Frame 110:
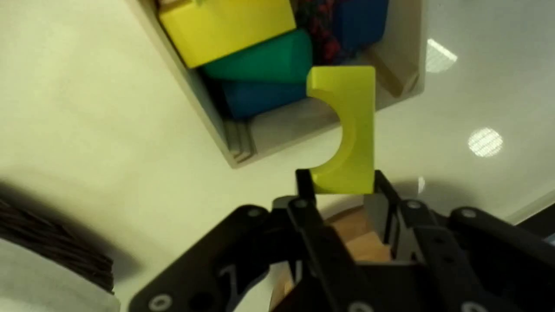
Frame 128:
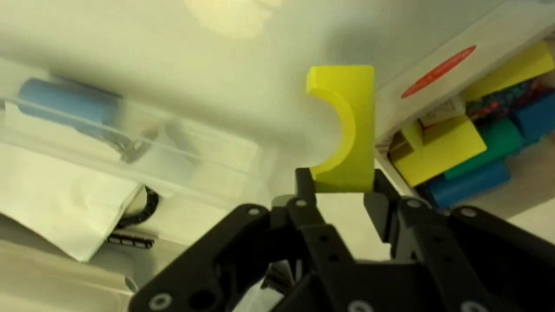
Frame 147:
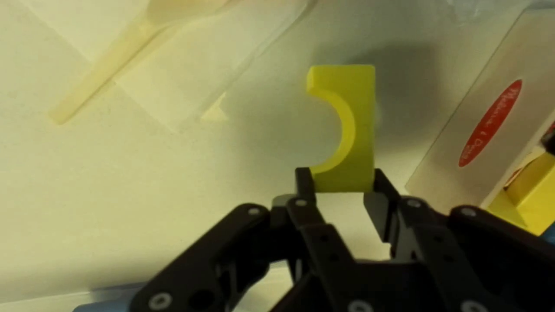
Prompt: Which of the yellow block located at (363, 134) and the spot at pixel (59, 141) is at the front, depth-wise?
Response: Going with the yellow block located at (363, 134).

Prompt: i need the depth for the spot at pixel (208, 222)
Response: About 9.1 inches.

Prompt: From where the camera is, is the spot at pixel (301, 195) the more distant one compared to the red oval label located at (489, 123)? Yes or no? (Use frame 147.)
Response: no

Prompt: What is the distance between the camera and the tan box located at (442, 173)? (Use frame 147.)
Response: Approximately 7.7 inches.

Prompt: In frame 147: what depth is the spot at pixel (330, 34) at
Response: Somewhere near 7.3 inches.

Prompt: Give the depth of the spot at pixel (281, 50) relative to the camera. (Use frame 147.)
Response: Roughly 7.4 inches.

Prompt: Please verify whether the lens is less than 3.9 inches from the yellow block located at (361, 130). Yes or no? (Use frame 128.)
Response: no

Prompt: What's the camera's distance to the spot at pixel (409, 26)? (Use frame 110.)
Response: Close to 7.4 inches.

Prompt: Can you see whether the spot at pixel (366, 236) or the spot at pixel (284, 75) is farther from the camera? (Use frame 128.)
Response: I think the spot at pixel (366, 236).

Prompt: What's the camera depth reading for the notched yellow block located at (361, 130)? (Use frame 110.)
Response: It's 5.9 inches away.

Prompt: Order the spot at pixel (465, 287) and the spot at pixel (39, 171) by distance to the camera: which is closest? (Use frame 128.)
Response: Should be the spot at pixel (465, 287).

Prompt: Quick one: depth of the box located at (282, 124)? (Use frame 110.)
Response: The box located at (282, 124) sits about 8.3 inches away.

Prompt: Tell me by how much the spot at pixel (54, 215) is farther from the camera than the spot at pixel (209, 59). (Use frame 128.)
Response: The spot at pixel (54, 215) sits 2.4 inches further back.

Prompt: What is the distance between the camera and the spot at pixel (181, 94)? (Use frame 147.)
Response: Depth: 7.6 inches.

